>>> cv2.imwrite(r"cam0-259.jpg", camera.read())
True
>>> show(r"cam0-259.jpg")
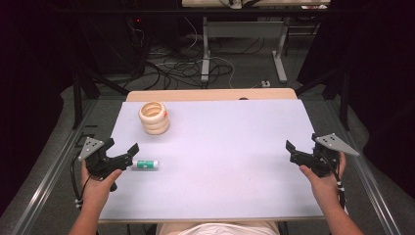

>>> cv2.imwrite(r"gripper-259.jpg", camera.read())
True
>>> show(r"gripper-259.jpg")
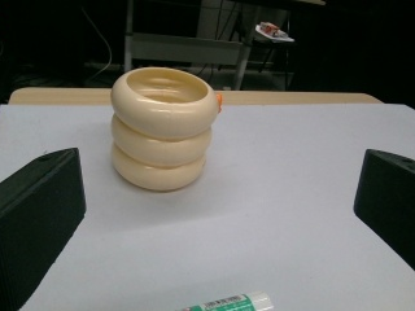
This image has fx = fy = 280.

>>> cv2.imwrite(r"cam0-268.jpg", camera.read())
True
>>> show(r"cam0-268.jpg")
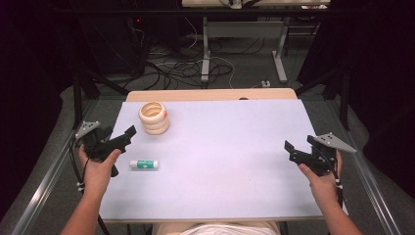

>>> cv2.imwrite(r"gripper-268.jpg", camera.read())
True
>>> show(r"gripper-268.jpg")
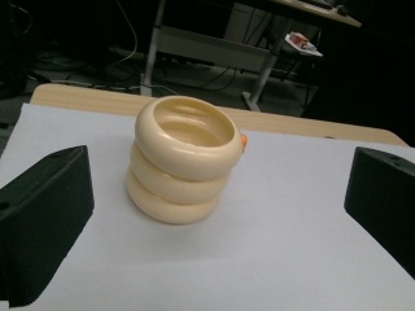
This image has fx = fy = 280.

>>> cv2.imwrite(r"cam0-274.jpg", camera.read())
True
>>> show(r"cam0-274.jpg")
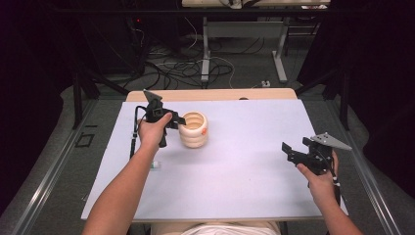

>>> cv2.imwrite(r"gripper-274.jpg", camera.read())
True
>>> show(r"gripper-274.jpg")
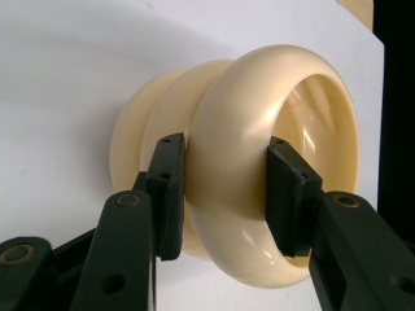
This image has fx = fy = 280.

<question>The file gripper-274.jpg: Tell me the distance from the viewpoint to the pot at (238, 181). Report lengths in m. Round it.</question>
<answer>Depth: 0.09 m.</answer>
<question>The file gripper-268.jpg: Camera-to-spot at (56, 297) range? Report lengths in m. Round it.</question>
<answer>Approximately 0.20 m.</answer>
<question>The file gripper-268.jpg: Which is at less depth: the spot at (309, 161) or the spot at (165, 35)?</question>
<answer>Going with the spot at (309, 161).</answer>
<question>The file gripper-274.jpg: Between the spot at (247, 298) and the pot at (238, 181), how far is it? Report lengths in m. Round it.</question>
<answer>Estimated: 0.24 m.</answer>
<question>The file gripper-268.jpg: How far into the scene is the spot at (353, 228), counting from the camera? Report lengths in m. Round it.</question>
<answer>The depth is 0.36 m.</answer>
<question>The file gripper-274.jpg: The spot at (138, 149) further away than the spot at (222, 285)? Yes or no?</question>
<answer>no</answer>
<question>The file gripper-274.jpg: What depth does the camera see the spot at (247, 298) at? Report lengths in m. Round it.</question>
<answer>0.28 m, roughly.</answer>
